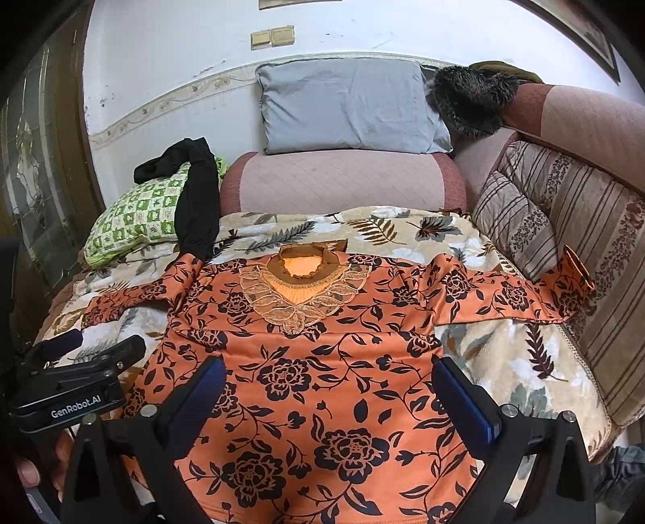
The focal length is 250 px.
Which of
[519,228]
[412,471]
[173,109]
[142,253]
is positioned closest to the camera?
[412,471]

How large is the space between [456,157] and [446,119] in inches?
6.00

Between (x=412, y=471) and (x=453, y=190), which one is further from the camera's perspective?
(x=453, y=190)

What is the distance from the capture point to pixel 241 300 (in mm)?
454

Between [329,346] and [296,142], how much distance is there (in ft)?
2.22

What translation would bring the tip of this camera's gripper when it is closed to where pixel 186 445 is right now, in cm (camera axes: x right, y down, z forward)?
(-5.3, 2.3, -6.4)

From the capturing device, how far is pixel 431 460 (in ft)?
0.67

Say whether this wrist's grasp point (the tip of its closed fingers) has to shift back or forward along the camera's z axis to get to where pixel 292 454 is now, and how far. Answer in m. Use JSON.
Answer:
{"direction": "forward", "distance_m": 0.090}

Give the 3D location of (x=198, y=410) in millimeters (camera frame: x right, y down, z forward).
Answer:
(-52, 52, 81)

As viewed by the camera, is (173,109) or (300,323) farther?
(173,109)

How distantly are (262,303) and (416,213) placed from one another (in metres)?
0.51

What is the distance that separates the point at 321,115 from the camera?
676 millimetres

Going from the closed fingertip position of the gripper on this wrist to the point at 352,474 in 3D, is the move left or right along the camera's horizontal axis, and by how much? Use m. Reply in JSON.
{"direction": "right", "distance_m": 0.026}

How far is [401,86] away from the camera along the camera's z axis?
2.029 feet

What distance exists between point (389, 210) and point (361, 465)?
634mm

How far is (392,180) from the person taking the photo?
0.68 metres

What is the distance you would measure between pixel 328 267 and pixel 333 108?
0.56m

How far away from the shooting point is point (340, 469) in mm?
205

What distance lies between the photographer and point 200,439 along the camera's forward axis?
0.23m

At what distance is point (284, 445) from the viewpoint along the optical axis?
0.23 meters

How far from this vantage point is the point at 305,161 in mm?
705

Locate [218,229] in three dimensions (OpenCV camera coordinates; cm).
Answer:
(-30.7, -15.1, 64.3)

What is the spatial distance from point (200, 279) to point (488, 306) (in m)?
0.58

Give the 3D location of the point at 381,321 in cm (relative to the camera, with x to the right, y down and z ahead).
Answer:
(8.9, 6.2, 38.8)

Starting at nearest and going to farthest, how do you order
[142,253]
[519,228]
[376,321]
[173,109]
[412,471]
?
[412,471] < [376,321] < [519,228] < [142,253] < [173,109]

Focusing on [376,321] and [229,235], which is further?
[229,235]

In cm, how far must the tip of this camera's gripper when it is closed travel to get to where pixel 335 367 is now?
21.4
